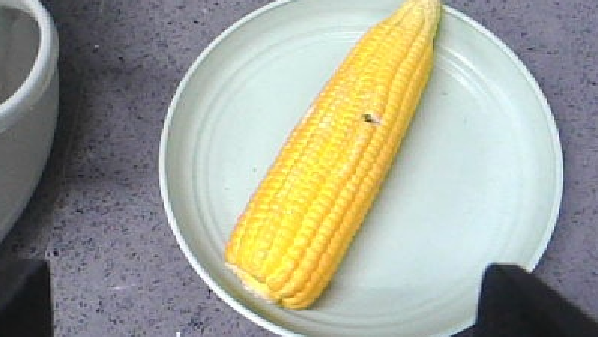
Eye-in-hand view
> Which side is the corn on compared to the plate near (469,199) in the image, right or left?
Left.
> do the fingertips overshoot the corn when the gripper goes 10 centimeters forward? Reply YES or NO.
NO.
